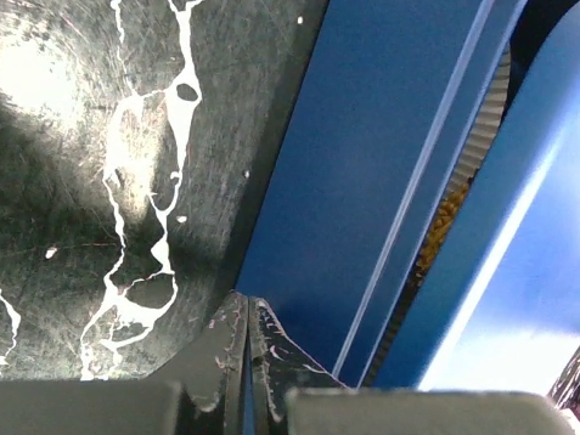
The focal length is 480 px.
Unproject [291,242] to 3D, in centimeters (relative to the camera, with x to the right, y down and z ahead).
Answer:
(0.0, 0.8, 14.9)

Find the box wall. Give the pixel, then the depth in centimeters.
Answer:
[376,157], 13.1 centimeters

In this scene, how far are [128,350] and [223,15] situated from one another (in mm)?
106

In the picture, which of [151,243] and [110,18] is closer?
[110,18]

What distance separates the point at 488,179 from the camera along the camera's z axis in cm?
11.5

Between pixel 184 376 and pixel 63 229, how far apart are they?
0.209 feet

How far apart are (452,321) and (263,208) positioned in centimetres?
7.2

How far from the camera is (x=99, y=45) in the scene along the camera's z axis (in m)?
0.114

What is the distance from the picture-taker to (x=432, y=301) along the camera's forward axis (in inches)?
4.66

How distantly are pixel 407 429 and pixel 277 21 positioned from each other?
0.134 m

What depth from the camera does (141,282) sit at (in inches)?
5.64

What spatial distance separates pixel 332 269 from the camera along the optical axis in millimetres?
136

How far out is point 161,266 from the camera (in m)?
0.146

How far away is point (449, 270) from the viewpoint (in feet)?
0.384

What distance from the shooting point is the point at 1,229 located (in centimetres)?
11.2

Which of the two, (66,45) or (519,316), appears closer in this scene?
(66,45)

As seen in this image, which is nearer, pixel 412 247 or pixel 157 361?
pixel 412 247

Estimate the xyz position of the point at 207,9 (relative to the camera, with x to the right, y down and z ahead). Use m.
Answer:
(-0.022, -0.056, 0.128)

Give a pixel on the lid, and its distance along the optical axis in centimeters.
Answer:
(558, 181), 11.9 centimeters
